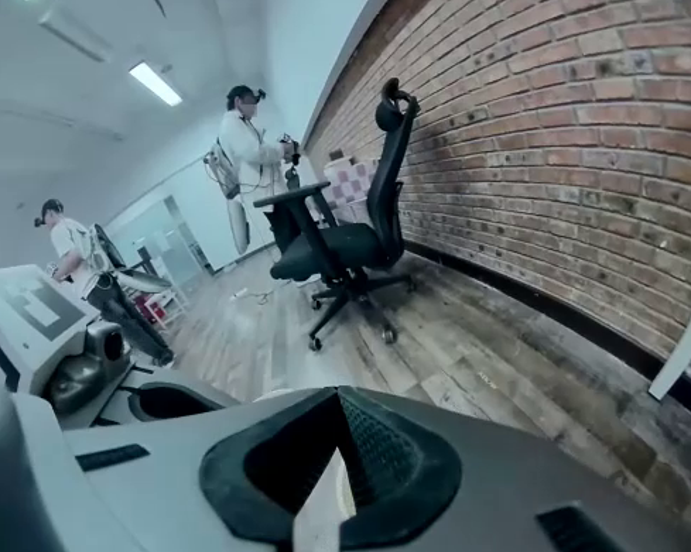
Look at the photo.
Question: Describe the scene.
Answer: A tilted, wide-angle view shows a room with a wood-look floor, a brick wall on the right and a lit ceiling light. An office chair stands near the middle, and two people in light tops with gear on their heads and backs stand further back. Grey and black equipment fills the foreground.

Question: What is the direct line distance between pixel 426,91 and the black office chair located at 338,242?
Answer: 81.9 centimeters

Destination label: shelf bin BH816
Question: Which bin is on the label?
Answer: BH816

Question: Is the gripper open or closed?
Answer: I can't tell for sure

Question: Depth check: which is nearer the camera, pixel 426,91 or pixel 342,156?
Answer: Pixel 426,91

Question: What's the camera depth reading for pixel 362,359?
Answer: 90.8 centimeters

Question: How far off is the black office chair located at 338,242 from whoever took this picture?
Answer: 98.1 centimeters

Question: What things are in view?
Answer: Office chair, two people, brick wall, ceiling light, grey and black equipment

